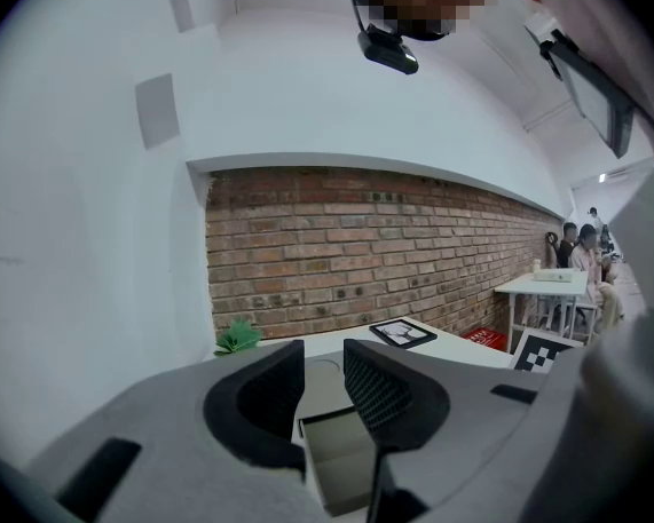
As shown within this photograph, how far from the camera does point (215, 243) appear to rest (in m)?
0.585

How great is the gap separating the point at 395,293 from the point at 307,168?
0.667 meters

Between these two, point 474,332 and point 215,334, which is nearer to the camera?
point 215,334

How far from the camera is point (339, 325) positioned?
0.674 meters

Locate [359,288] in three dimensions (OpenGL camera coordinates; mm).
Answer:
(132, -113, -700)

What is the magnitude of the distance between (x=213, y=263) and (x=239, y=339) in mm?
300

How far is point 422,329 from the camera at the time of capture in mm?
554

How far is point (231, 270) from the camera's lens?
59.4 cm

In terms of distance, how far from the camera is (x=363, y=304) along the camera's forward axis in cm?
70.1

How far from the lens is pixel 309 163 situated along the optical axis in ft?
1.971

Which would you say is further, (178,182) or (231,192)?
(231,192)

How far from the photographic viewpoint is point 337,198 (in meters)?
0.701

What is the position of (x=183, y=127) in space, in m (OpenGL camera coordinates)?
(-0.498, 0.467, -0.397)

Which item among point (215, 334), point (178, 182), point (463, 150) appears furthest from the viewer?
point (463, 150)

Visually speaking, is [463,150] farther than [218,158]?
Yes

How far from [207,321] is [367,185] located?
2.803 feet

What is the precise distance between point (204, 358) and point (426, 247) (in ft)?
3.383

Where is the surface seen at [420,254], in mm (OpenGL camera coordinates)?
(454, 32, -780)

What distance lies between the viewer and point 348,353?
0.103m

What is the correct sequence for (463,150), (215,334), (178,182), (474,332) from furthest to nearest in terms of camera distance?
(474,332), (463,150), (215,334), (178,182)

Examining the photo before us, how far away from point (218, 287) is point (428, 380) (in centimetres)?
69.0

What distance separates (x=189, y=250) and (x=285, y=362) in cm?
58.9

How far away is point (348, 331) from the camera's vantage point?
2.129 feet
